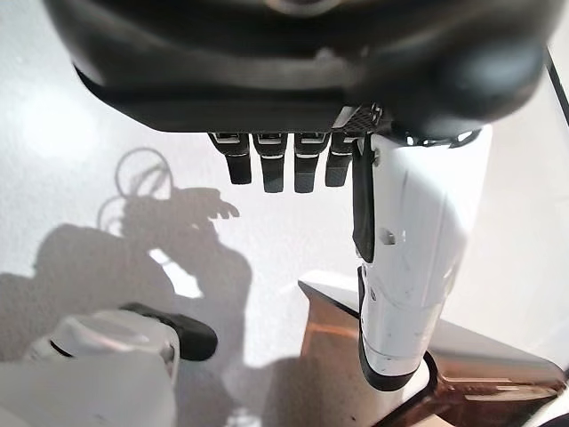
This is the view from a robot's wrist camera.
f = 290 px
quick check: point (280, 219) or point (137, 309) closer to cam? Answer in a sentence.

Comparing point (280, 219) and point (137, 309), the smaller distance from the camera belongs to point (137, 309).

quick check: point (514, 136) or point (263, 196) closer to cam? Answer in a sentence.

Comparing point (514, 136) and point (263, 196), the smaller distance from the camera belongs to point (263, 196).

quick check: point (540, 176) or point (526, 291) closer to cam? Answer in a sentence.

Comparing point (540, 176) and point (526, 291), the smaller distance from the camera belongs to point (526, 291).

